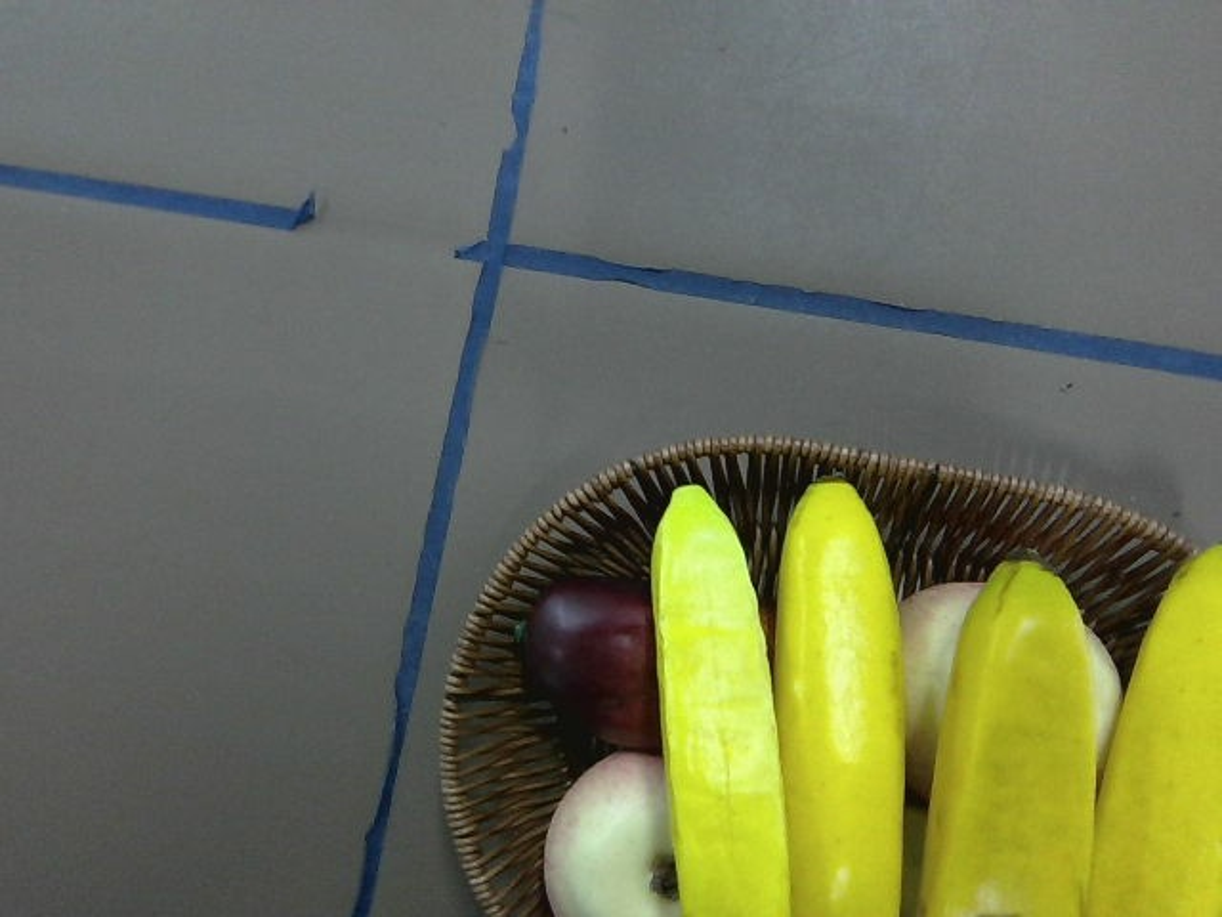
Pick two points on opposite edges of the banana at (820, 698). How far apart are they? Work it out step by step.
Actual span ≈ 3.8 cm
Edges: (776, 701), (902, 694)
Apparent span = √((902 − 776)² + (701 − 694)²) = 126 px
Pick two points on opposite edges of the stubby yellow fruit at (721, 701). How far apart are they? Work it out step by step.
Actual span ≈ 3.2 cm
Edges: (662, 708), (770, 697)
Apparent span = √((770 − 662)² + (708 − 697)²) = 109 px
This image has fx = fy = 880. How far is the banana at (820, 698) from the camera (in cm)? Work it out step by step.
Depth = focal length × actual span ÷ apparent span = 880 × 3.8 ÷ 126 = 26.5 cm
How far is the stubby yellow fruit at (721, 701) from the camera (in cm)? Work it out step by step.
Depth = focal length × actual span ÷ apparent span = 880 × 3.2 ÷ 109 = 25.8 cm
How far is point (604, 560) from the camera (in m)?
0.349
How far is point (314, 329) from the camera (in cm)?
39.1
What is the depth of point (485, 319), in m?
0.381
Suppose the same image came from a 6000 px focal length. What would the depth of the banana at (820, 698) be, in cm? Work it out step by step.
Depth = focal length × actual span ÷ apparent span = 6000 × 3.8 ÷ 126 = 181.0 cm
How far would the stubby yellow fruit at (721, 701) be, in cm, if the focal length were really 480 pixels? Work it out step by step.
Depth = focal length × actual span ÷ apparent span = 480 × 3.2 ÷ 109 = 14.1 cm
